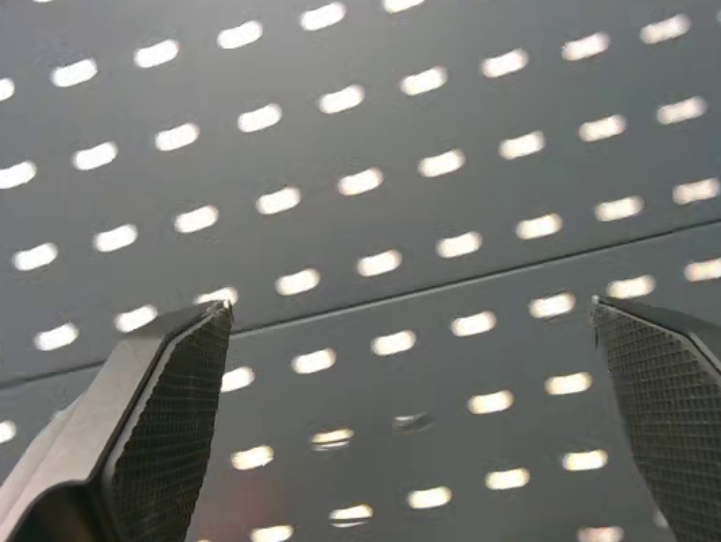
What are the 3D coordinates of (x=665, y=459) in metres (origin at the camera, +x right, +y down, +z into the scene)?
(0.046, 0.028, 0.078)

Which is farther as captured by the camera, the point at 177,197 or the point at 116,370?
the point at 177,197

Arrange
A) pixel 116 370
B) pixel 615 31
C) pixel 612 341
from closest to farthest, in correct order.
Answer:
pixel 116 370
pixel 612 341
pixel 615 31

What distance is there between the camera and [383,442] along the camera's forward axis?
0.520 ft

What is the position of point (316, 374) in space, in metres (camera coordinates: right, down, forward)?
(-0.013, 0.031, 0.160)

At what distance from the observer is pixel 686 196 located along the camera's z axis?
0.154 meters

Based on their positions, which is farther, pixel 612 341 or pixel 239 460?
pixel 239 460

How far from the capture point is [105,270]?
0.162 meters

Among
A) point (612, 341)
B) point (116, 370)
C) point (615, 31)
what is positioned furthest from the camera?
point (615, 31)

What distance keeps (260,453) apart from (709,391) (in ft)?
0.410

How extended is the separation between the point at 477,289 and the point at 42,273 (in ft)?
0.433

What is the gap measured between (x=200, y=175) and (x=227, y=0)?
5.4 cm

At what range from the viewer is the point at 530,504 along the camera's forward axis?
15.6cm

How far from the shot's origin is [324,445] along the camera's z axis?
0.159 m

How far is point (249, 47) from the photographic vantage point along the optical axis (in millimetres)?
160

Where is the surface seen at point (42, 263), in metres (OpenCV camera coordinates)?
(-0.097, -0.002, 0.162)

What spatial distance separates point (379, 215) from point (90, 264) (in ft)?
0.292

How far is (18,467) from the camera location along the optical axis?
6.0 cm

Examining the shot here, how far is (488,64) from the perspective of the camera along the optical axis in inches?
6.16

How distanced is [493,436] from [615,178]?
0.084 meters

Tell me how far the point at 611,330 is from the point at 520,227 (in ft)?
0.214

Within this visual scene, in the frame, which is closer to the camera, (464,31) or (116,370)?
(116,370)

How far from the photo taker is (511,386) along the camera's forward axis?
0.157 meters
